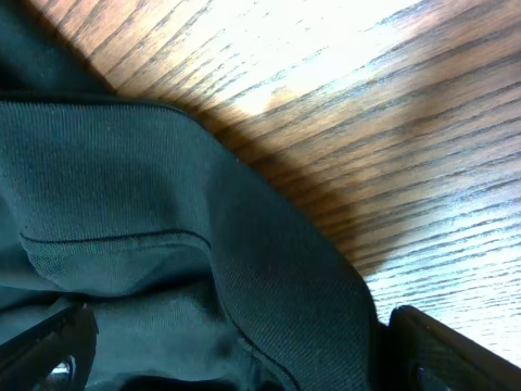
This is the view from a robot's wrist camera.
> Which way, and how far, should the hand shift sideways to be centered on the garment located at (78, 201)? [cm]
Left: 6.8 centimetres.
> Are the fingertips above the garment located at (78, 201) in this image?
No.
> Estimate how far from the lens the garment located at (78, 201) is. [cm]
14.6 centimetres.
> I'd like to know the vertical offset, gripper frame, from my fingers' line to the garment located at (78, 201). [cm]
Up: 0.8 centimetres.
